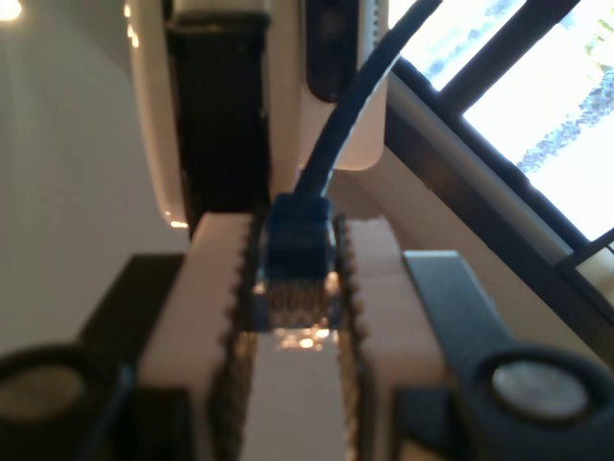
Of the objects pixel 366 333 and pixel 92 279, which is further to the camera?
pixel 92 279

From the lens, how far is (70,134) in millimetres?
1847

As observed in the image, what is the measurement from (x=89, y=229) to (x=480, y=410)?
6.300ft

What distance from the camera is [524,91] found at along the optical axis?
8.745 feet

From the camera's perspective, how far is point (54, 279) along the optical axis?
1.75 meters

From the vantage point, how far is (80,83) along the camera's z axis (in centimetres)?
189.8

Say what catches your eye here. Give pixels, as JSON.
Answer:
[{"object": "cable", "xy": [357, 91]}]

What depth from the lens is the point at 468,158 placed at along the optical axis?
2.79 m

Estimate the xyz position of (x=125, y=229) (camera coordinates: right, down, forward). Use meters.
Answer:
(-0.596, -0.017, 1.945)

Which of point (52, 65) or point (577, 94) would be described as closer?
point (52, 65)

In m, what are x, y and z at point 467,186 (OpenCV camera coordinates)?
(0.754, -0.219, 2.712)

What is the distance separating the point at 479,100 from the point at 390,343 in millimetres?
2860

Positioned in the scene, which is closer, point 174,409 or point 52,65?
point 174,409

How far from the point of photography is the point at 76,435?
0.219 ft

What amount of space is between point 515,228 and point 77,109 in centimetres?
193.5

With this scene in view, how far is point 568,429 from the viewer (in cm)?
6.5

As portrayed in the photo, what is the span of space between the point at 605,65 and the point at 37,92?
2.28 m

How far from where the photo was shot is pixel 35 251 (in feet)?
5.66
